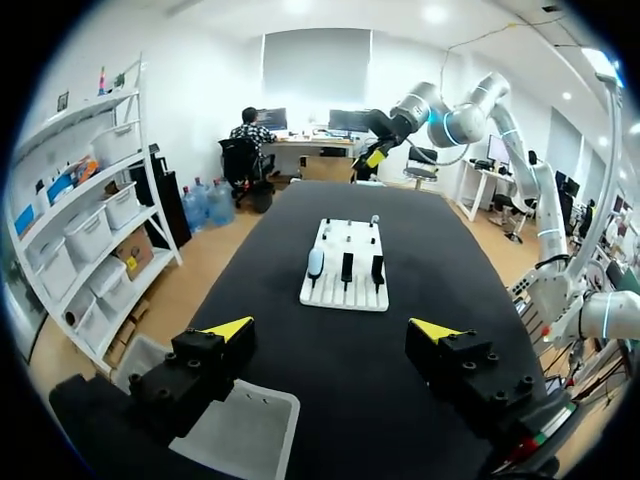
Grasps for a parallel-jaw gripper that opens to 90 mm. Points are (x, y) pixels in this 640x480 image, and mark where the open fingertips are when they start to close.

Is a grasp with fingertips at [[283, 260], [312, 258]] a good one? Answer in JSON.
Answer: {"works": false, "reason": "finger_hits_object"}

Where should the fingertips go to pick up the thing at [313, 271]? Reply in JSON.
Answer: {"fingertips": [[303, 266], [327, 268]]}

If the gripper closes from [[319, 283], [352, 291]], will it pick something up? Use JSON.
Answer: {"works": false, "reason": "blocked"}

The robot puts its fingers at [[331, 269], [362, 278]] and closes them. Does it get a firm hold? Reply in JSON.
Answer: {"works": true}

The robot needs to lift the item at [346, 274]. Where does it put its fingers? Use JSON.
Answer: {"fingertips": [[335, 275], [356, 277]]}

